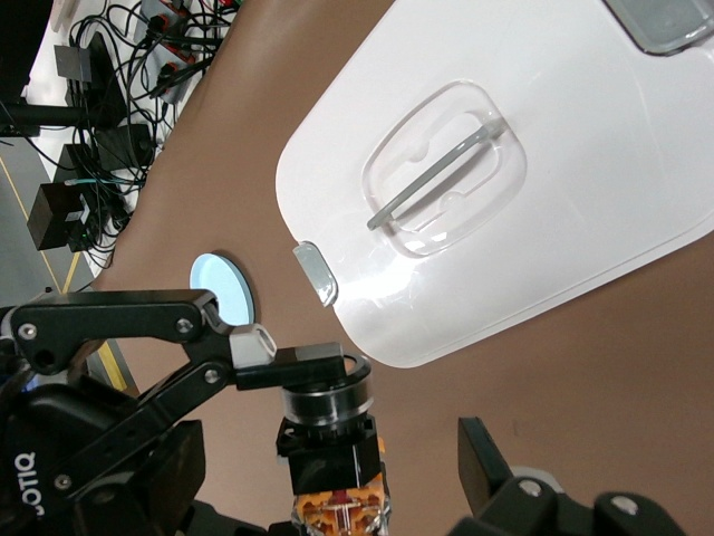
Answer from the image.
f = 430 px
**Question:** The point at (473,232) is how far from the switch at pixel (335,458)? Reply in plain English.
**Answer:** My estimate is 180 mm.

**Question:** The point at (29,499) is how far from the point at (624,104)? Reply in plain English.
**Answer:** My estimate is 342 mm.

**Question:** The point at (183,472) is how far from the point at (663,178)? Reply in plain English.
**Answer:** My estimate is 262 mm.

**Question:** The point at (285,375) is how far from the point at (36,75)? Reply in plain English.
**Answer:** My estimate is 1356 mm.

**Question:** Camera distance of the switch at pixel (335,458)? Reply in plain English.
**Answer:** 199 mm.

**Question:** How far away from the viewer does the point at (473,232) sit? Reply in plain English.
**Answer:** Around 305 mm.

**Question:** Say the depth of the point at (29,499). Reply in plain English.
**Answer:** Looks like 181 mm.

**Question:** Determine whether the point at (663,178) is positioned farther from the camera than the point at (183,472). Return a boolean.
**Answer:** True

